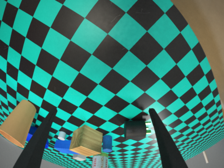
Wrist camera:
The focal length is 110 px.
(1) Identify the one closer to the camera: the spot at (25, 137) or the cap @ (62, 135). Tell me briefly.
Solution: Should be the spot at (25, 137).
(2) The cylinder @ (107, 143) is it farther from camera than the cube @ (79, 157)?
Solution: no
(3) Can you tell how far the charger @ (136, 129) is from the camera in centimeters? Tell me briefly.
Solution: I'd say 20.9 cm.
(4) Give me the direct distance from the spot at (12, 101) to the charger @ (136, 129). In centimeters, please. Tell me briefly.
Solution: It comes to 32.7 cm.
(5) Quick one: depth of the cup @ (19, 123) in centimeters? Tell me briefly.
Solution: 16.1 cm or so.
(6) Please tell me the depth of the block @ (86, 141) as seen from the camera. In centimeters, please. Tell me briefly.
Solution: That's 22.4 cm.
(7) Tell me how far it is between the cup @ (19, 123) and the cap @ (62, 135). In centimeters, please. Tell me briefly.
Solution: I get 13.9 cm.
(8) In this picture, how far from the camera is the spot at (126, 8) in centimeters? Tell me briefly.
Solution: It's roughly 11.3 cm from the lens.
